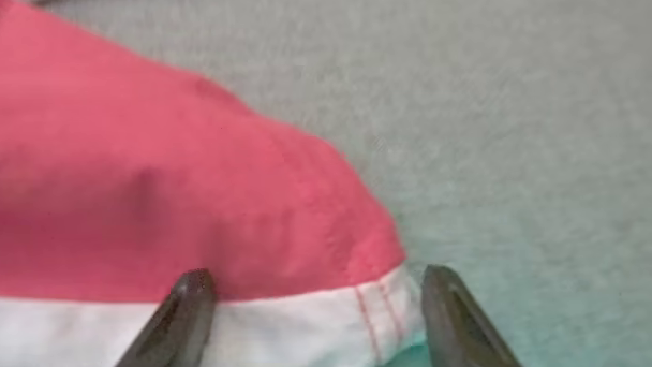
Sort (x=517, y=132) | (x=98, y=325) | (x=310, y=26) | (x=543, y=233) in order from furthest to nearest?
1. (x=310, y=26)
2. (x=517, y=132)
3. (x=543, y=233)
4. (x=98, y=325)

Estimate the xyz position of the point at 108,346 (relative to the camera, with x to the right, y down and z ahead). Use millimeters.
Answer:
(-40, 30, 94)

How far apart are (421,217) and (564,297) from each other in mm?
35

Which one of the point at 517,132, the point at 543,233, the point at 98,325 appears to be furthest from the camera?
the point at 517,132

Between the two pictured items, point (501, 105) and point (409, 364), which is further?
point (501, 105)

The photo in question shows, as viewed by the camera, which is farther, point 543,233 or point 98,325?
point 543,233

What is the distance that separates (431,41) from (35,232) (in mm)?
123

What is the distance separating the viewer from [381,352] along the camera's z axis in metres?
0.101

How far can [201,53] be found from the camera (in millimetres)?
156

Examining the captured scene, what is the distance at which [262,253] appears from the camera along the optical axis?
106mm

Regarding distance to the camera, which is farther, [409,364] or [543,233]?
[543,233]

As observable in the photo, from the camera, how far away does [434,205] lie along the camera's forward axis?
12.6 cm

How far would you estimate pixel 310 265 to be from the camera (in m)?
0.107

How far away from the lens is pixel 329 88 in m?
0.150

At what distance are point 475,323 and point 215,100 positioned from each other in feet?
0.255

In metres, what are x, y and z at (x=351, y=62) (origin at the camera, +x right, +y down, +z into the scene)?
(0.007, -0.035, 0.158)

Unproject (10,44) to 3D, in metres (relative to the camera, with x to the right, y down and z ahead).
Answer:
(-0.075, -0.033, 0.126)

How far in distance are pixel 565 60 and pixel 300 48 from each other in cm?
8.0

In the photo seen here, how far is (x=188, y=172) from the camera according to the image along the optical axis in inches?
4.16

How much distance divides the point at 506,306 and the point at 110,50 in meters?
0.110

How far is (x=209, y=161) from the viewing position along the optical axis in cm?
10.9

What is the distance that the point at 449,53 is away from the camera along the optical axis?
165mm

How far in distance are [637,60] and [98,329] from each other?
17.1cm
